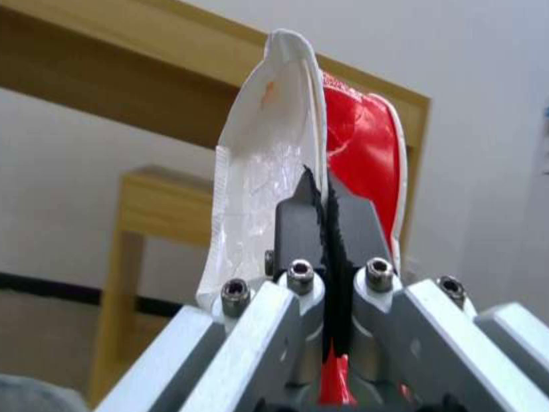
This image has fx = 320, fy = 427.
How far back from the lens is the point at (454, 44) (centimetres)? 150.1 centimetres
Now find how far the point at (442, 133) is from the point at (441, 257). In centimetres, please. 48.8 centimetres
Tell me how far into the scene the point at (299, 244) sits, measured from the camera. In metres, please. 0.103 metres
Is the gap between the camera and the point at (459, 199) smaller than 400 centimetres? yes
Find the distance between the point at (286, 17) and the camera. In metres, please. 1.376 metres
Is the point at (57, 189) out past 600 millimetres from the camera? yes
